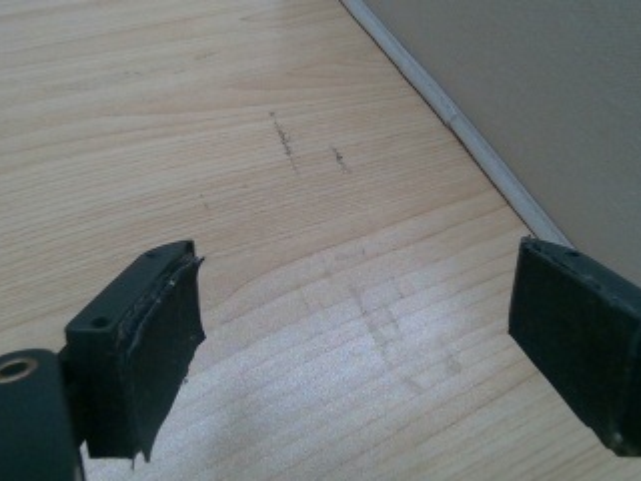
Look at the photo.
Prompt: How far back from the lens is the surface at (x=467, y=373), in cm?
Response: About 15.1 cm.

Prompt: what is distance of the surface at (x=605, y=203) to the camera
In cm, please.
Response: About 15.3 cm.

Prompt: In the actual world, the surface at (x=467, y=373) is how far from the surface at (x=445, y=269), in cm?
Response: About 4.1 cm.

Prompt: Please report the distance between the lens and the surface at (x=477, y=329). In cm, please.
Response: About 15.9 cm.

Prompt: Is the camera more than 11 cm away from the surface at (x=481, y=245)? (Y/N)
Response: Y.

